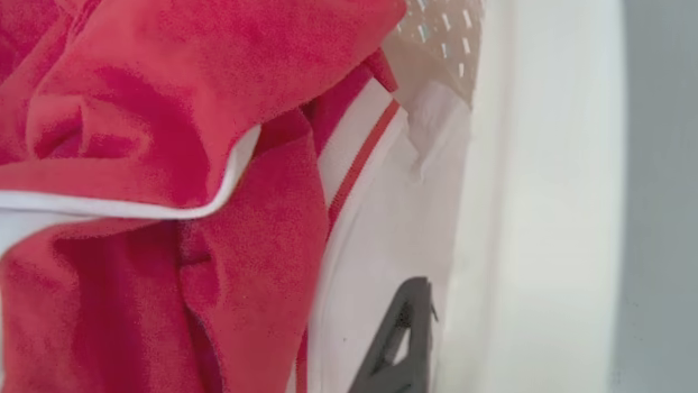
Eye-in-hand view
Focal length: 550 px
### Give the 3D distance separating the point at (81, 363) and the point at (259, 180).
2.7 inches.

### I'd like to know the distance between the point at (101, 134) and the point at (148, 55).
1.0 inches.

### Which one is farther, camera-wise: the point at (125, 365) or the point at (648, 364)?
The point at (648, 364).

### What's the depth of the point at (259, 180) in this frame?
6.8 inches.

